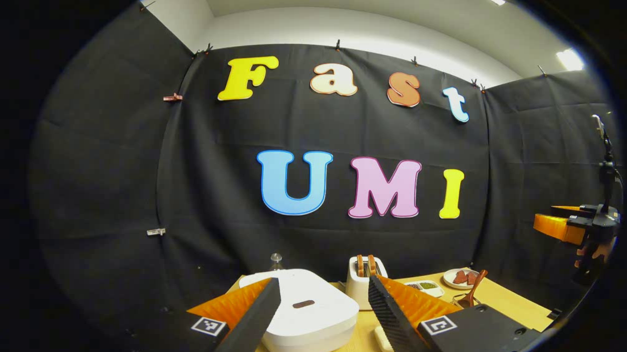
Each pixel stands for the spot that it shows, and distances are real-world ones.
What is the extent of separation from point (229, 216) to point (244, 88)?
704 mm

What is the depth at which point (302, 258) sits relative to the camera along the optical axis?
0.81m

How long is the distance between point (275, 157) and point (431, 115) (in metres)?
0.84

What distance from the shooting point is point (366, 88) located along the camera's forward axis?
0.89 meters

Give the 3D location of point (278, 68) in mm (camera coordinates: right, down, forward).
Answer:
(-184, -632, 888)

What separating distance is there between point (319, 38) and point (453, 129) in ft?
3.22

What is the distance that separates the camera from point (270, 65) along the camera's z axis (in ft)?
2.92

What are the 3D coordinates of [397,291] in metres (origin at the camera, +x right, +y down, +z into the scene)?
(0.054, 0.085, 0.100)

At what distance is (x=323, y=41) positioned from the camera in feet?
3.03

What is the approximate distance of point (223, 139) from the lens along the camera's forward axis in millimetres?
846

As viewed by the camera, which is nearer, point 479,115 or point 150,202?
point 150,202

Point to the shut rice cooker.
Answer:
(304, 321)

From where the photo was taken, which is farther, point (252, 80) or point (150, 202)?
point (252, 80)

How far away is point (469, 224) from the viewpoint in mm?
845

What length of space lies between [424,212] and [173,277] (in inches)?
51.39

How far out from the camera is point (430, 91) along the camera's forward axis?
908 mm

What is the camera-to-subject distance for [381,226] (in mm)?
837
